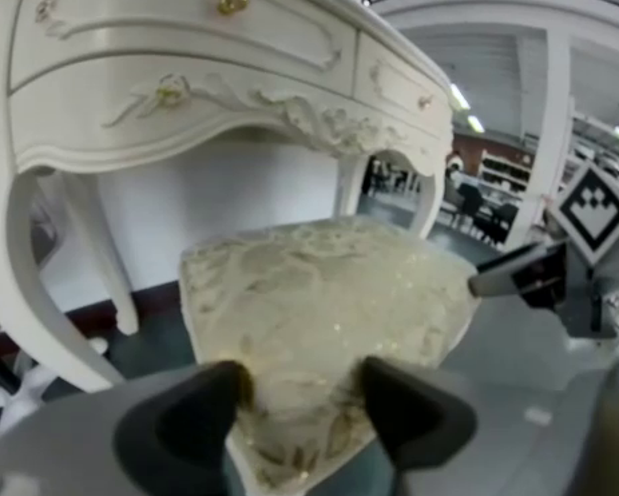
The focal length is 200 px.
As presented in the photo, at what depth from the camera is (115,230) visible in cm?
43.8

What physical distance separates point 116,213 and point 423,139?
0.806 m

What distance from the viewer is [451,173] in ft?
13.510

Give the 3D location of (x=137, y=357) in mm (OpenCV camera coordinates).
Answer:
(-506, 318, 425)

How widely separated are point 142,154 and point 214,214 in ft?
1.736

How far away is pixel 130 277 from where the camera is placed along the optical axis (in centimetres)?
51.0

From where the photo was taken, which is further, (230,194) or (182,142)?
(230,194)

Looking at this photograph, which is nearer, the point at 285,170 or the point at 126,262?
the point at 126,262

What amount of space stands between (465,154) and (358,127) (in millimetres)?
7602

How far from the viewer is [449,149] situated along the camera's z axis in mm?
552

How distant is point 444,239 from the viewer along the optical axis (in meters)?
1.778

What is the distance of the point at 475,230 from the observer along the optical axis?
2628mm

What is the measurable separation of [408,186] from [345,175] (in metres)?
5.661

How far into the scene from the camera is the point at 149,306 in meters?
0.568

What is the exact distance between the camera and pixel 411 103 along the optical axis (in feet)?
1.124

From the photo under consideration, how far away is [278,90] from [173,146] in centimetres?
12.9

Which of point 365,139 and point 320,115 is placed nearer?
point 320,115

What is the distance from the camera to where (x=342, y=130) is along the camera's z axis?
0.901 ft

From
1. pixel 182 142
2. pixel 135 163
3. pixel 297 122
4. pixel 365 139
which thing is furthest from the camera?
pixel 365 139

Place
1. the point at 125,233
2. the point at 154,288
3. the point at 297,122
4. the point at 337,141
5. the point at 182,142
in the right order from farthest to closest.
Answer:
the point at 154,288 → the point at 125,233 → the point at 337,141 → the point at 297,122 → the point at 182,142

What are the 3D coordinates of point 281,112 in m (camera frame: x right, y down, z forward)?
(-0.030, -0.154, 0.206)

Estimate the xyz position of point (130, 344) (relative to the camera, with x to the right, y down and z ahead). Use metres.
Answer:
(-0.558, 0.294, 0.453)

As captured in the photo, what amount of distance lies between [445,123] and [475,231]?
9.996ft
